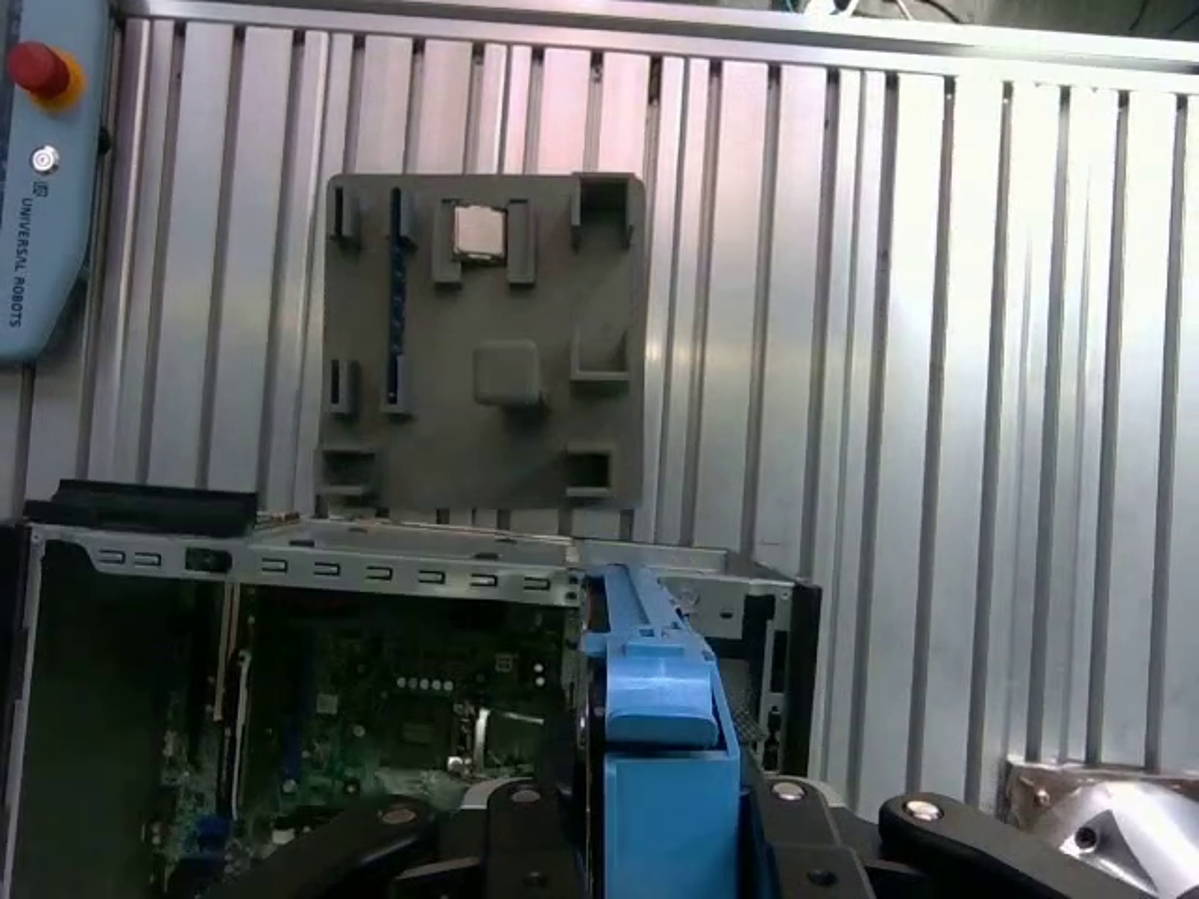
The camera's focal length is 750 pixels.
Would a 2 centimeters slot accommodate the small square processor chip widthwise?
nope
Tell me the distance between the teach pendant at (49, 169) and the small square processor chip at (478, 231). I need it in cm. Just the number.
26.4
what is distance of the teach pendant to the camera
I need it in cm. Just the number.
45.2
